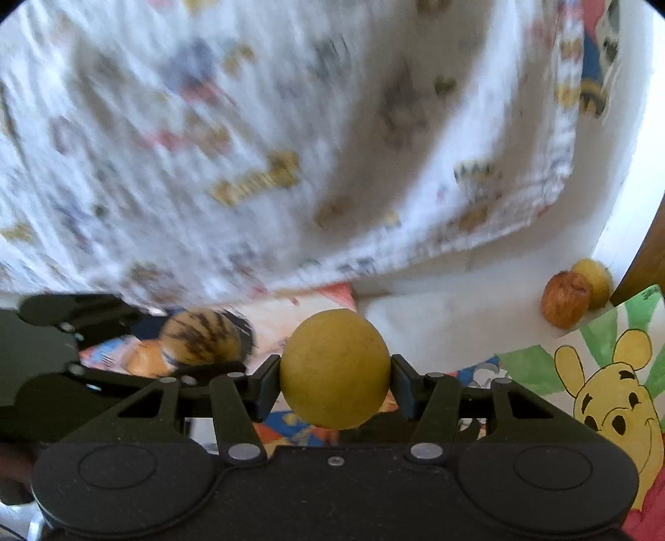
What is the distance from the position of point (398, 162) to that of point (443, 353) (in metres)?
0.189

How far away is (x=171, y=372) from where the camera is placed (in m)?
0.161

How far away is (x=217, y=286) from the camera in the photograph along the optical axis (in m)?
0.287

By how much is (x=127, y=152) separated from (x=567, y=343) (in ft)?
1.551

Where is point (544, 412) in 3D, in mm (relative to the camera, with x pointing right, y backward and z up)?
(56, -64, -33)

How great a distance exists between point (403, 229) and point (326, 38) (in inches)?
6.68

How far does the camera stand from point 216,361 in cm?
17.7

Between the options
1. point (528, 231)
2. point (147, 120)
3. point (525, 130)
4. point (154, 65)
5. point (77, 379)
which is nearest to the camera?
point (77, 379)

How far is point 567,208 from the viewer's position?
0.285 meters

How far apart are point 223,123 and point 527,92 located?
0.747ft

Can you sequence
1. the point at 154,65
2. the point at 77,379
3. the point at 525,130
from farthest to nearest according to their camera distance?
the point at 525,130 → the point at 154,65 → the point at 77,379

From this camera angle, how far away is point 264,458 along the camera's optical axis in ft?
0.178

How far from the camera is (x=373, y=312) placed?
0.336 meters

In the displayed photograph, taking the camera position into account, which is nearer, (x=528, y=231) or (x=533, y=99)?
(x=533, y=99)

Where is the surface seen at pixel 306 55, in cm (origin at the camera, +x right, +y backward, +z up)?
(-1.8, -15.0, 14.0)

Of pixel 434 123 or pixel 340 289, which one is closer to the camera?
pixel 434 123

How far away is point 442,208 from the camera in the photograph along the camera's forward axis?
0.797 ft

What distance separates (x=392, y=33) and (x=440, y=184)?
0.414 feet

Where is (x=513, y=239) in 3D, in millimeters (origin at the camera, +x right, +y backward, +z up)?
(204, -313, 55)

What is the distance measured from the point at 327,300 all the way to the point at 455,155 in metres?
0.196

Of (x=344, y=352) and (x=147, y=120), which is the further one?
(x=147, y=120)

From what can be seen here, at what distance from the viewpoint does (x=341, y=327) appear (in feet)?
0.409

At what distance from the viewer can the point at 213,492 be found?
0.043 m
